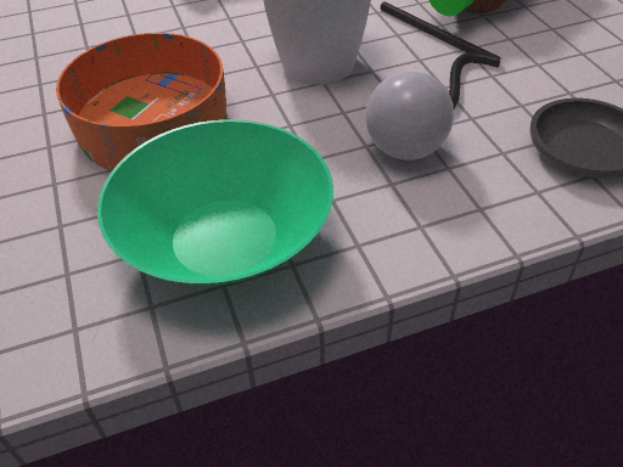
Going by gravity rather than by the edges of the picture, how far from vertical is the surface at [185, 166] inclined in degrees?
42

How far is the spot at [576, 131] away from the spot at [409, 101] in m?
0.11

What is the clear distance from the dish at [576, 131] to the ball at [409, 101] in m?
0.04

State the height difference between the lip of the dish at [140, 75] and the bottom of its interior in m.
0.03

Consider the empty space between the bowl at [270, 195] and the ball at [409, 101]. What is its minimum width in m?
0.04

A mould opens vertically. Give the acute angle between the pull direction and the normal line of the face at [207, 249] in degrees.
0

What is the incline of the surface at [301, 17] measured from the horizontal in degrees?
83

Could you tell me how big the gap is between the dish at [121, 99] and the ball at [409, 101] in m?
0.08

